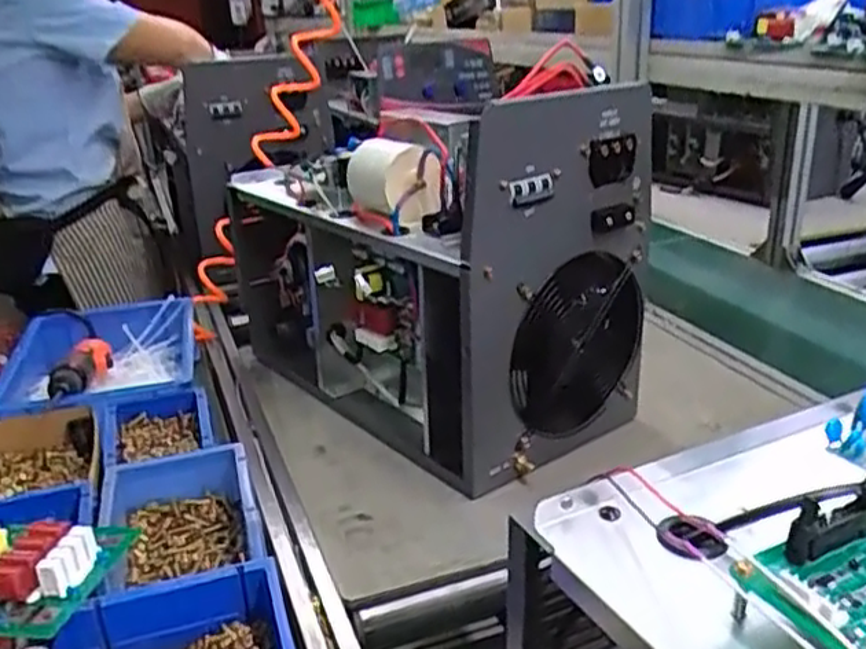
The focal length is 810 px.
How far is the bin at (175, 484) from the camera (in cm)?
67.5
